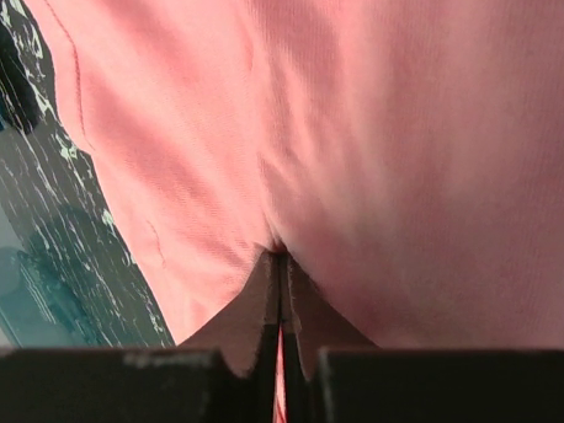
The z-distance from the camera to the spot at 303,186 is 11 cm.
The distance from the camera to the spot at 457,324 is 10 cm.
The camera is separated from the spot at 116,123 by 17 cm.
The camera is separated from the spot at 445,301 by 10 cm.
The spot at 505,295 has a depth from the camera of 9 cm.
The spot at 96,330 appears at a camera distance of 57 cm.
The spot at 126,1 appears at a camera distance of 14 cm.
